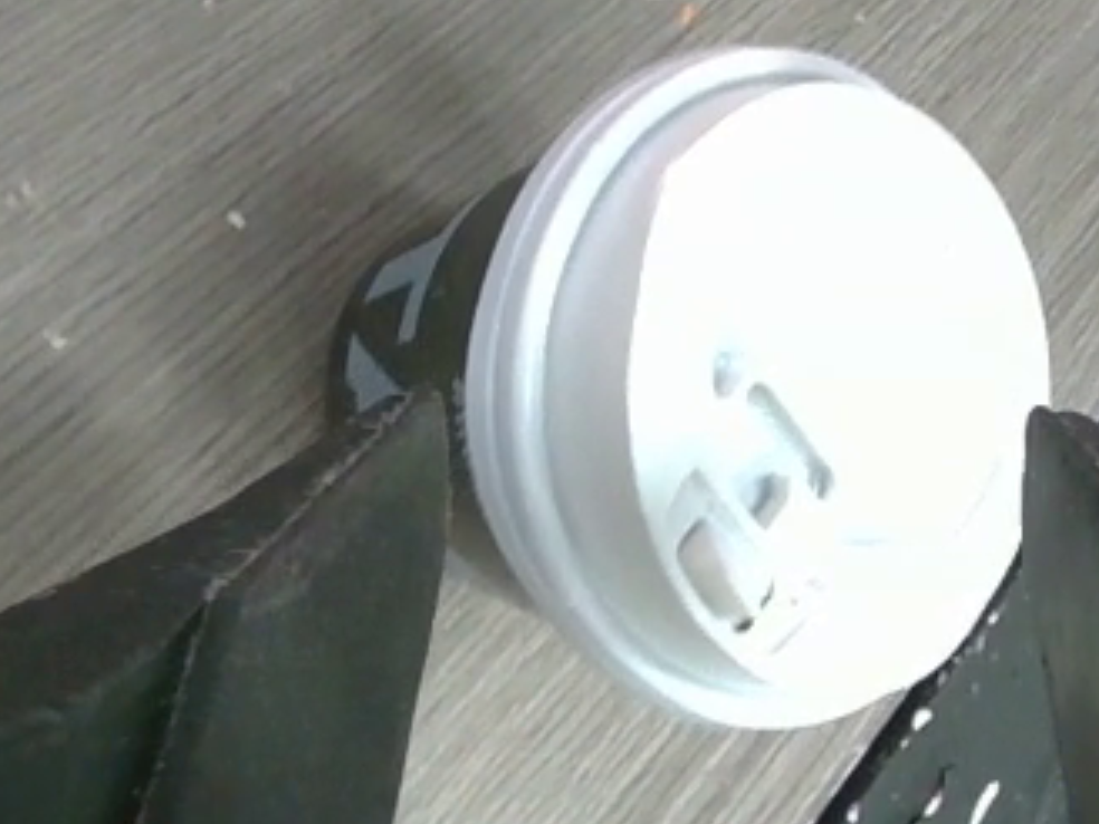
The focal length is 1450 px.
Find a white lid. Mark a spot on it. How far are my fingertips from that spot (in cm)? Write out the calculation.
Where the fingertips would meet: pixel (729, 427), depth ≈ 14.9 cm
White lid: pixel (758, 353), depth ≈ 17.9 cm
Forward = object depth - fingertip depth = 17.9 - 14.9 = 3.0 cm
Right of the fingertips ≈ 0.3 cm
Down from the fingertips ≈ -0.6 cm
Distance = sqrt(forward^2 + right^2 + down^2) = sqrt(3.0^2 + 0.3^2 + (-0.6)^2) = 3.1 cm
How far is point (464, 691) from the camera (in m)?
0.262
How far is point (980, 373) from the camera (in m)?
0.202
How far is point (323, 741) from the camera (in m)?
0.106
